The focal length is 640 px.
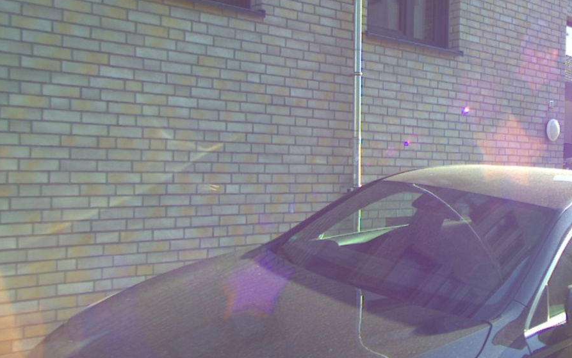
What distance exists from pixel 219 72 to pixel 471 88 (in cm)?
320

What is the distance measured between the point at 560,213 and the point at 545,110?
5709mm

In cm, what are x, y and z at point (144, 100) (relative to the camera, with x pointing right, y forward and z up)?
(-101, 471, 55)

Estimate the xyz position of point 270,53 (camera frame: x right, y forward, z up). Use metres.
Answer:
(-0.12, 5.33, 1.00)

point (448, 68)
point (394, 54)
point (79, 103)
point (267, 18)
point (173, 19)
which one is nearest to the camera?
point (79, 103)

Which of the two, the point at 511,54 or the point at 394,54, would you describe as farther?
the point at 511,54

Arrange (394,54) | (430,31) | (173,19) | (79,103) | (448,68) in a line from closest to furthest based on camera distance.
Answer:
(79,103), (173,19), (394,54), (448,68), (430,31)

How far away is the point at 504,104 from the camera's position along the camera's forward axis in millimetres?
7297

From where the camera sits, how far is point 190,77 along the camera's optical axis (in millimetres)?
4915

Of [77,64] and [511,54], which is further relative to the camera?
[511,54]

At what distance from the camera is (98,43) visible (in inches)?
177

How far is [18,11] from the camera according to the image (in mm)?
4193

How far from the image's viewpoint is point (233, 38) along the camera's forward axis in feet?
16.8

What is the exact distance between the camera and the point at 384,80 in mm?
6116

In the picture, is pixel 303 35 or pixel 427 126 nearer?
pixel 303 35

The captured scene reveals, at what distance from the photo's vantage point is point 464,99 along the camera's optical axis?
22.5ft

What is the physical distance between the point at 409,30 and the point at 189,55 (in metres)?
2.77

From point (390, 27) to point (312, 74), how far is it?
1.34 meters

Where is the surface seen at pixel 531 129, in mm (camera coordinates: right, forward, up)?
(3044, 7631, 592)

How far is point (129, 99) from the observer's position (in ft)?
15.2

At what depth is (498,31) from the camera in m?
7.19

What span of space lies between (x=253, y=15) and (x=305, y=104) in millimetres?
867

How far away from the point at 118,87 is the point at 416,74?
122 inches
